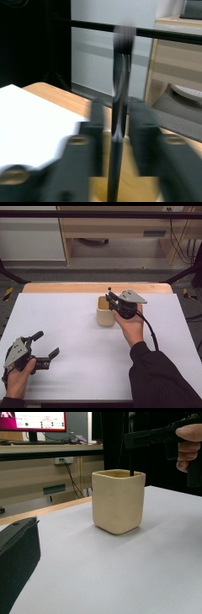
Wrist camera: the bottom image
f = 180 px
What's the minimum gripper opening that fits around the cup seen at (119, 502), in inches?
Close to 3.8 in.

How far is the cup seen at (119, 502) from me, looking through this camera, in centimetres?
Around 31.4 cm.

